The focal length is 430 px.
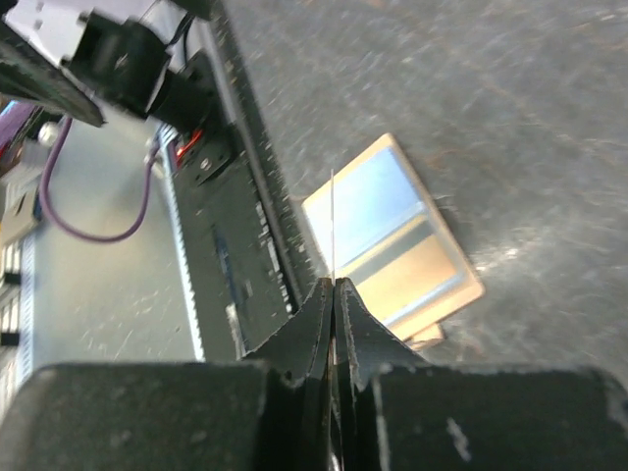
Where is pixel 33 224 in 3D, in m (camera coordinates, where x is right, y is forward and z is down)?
(-0.472, 0.740, -0.019)

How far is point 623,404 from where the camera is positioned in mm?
30

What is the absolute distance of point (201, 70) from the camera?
1.803 feet

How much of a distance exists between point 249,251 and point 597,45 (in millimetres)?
333

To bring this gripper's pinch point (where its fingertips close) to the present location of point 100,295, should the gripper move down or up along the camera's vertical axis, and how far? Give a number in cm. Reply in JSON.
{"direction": "down", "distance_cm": 6.2}

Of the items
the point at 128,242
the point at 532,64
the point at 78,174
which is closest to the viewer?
the point at 532,64

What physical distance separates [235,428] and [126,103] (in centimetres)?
46.4

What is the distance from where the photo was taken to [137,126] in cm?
63.3

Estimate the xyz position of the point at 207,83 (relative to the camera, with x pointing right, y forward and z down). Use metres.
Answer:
(-0.131, 0.534, -0.189)

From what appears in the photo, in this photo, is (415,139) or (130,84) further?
(130,84)

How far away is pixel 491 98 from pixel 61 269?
643 mm

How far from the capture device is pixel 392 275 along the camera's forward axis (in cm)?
32.1

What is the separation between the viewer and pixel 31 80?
188mm

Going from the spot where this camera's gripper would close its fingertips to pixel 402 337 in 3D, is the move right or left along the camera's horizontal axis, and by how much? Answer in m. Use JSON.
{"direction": "right", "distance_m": 0.057}

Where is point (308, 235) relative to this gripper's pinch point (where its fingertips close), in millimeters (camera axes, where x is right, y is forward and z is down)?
(-12, 239, -17)

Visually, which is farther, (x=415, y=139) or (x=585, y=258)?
(x=415, y=139)

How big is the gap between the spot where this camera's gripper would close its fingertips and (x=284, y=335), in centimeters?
5.9

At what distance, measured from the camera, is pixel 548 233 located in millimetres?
268

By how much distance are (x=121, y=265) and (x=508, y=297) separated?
478 millimetres

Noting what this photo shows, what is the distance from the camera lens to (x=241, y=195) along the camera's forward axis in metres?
0.455

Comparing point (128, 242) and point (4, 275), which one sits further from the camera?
point (4, 275)

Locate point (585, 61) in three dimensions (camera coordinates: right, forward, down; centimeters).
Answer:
(18.8, 28.0, -12.1)

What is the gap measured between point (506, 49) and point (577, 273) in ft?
0.591

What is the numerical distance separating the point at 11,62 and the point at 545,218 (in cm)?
29.8

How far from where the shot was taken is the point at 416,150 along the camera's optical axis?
0.344m

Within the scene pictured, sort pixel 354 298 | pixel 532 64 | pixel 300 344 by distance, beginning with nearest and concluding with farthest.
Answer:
pixel 300 344, pixel 354 298, pixel 532 64

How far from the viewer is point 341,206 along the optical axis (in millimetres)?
366
